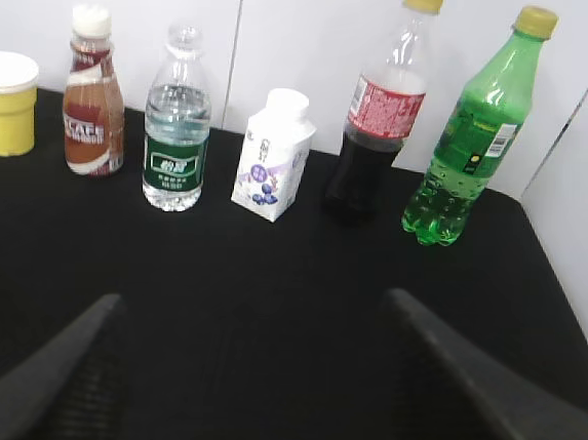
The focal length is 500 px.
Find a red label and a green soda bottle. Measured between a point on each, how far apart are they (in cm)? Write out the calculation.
Red label: pixel (371, 127), depth ≈ 45.7 cm
Green soda bottle: pixel (465, 127), depth ≈ 45.1 cm
Difference across the image ≈ 8.1 cm
Depth difference = 45.7 - 45.1 = 0.6 cm
Straight-line distance = √(difference across the image² + depth difference²) = √(8.1² + 0.6²) = 8.1 cm
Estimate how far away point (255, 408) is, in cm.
34.1
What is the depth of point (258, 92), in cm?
62.1
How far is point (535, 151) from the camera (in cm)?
61.4
